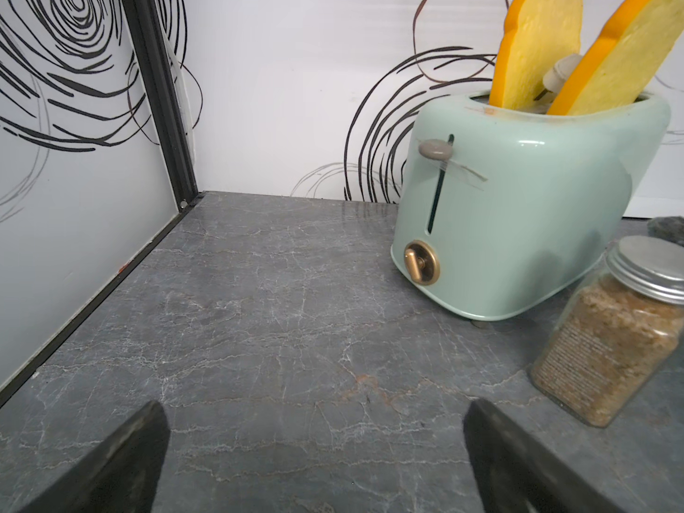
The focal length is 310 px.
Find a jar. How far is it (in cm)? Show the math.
Pixel: (624, 321)
Edges: (564, 406), (678, 245)
Span in pixels = sqrt((678 - 564)**2 + (406 - 245)**2) = 197 px
Real span ~ 11.8 cm
Distance = focal length * real span / span in pixels = 310 * 11.8 / 197 = 18.6 cm
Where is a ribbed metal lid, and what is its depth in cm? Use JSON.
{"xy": [652, 264], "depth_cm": 16.8}
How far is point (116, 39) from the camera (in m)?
0.402
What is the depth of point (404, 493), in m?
0.186
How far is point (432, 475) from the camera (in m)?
0.193
